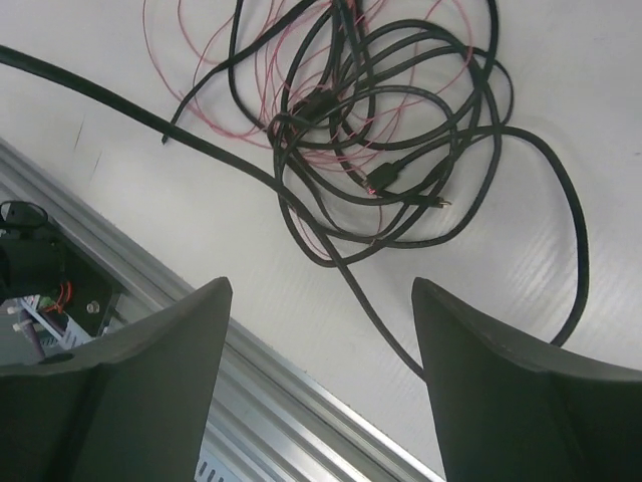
To line up with the small connector at (384, 175), the gripper must shift right.
The distance from the camera to the small connector at (384, 175) is 29.1 cm.
